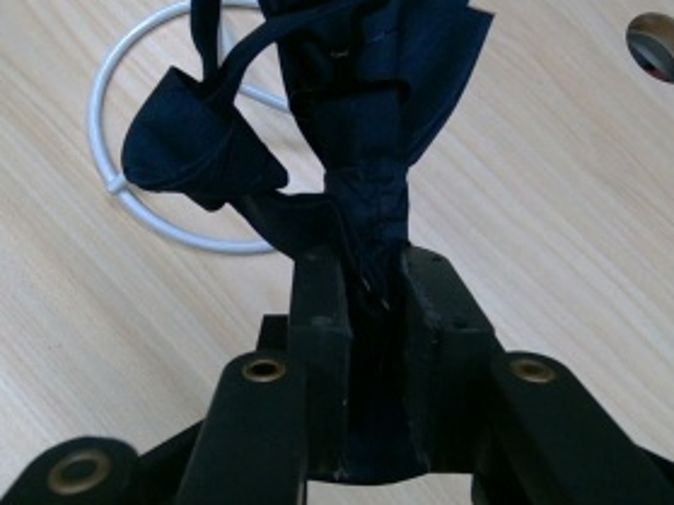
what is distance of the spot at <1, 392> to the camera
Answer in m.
About 0.202 meters.
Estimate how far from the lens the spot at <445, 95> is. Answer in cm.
About 10.0 centimeters.
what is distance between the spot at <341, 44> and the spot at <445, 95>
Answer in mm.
About 22 millimeters.
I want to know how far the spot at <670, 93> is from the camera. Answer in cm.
About 31.1 centimeters.
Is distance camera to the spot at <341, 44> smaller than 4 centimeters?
No.
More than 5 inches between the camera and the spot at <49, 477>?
No.
